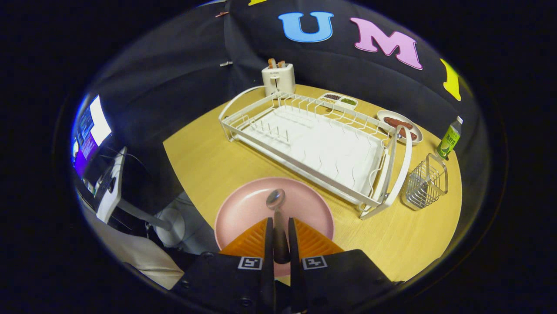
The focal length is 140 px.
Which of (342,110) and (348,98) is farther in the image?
(348,98)

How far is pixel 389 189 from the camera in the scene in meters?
0.24

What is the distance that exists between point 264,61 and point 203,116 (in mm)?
598

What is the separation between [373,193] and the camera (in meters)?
0.22

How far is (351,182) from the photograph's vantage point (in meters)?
0.26

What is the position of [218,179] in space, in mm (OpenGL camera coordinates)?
(-144, -45, -299)

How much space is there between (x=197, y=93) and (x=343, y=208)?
1.03m

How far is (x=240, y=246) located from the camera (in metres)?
0.09

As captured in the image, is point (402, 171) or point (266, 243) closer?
point (266, 243)

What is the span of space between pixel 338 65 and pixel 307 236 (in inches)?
31.38

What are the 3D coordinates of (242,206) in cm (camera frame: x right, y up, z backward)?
(-6.7, -8.6, -22.7)

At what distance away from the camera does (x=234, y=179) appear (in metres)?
0.30

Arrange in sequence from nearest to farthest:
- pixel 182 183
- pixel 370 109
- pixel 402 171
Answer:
pixel 402 171 < pixel 182 183 < pixel 370 109

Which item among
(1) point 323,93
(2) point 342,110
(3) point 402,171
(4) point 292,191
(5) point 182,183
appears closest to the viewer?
(3) point 402,171

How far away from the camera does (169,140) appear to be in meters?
0.46

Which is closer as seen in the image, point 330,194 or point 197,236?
point 330,194

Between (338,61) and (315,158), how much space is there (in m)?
0.63

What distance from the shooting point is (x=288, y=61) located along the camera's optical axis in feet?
2.09

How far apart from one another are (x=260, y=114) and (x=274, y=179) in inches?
12.73

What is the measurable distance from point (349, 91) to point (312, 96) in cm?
23.4

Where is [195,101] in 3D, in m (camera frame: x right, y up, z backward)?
(-0.575, 0.467, -0.740)

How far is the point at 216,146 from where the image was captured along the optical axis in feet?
1.26

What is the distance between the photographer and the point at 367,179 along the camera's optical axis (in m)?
0.26
